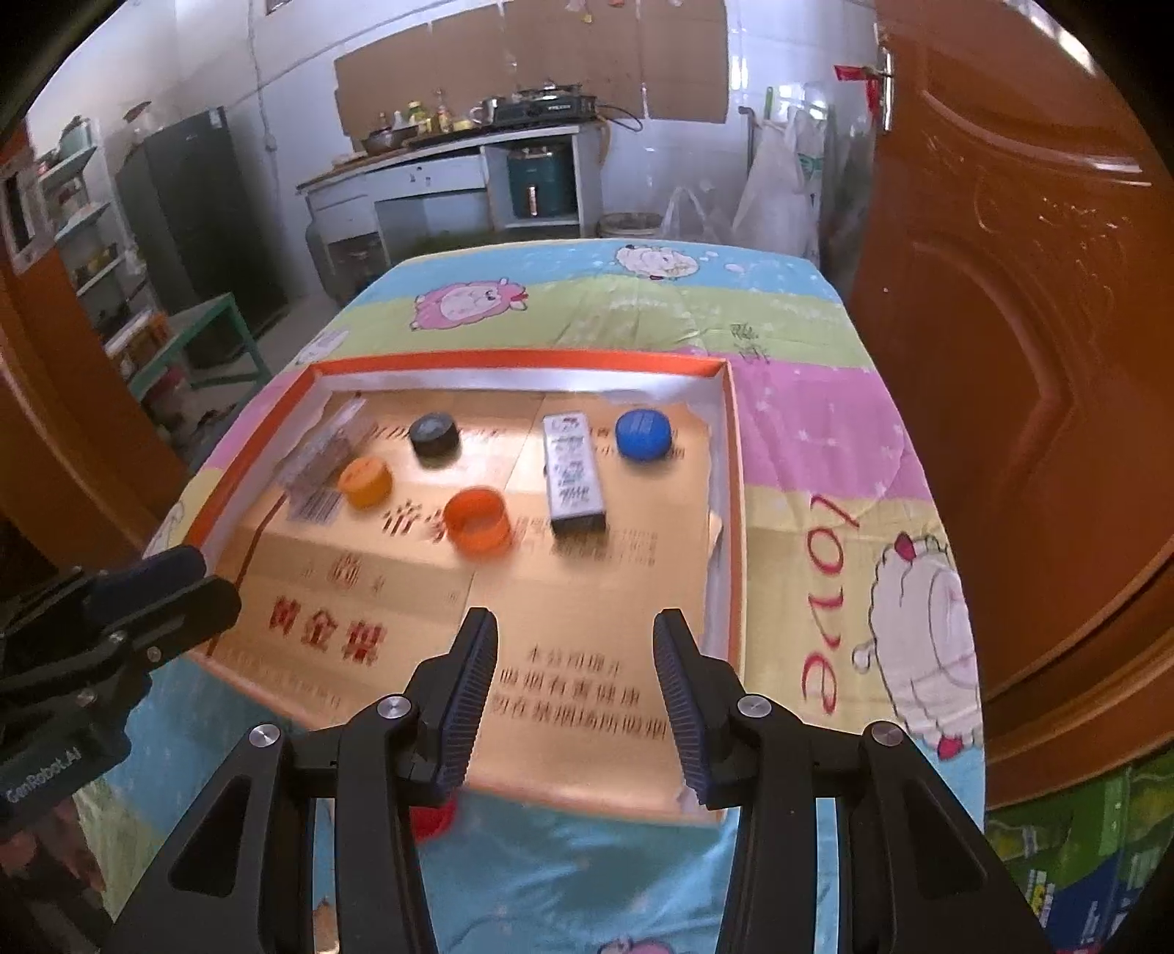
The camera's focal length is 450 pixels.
in camera coordinates (x forward, y right, z up), what is the position of the QR code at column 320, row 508? use centimetres.
=> [23.3, -15.0, -0.3]
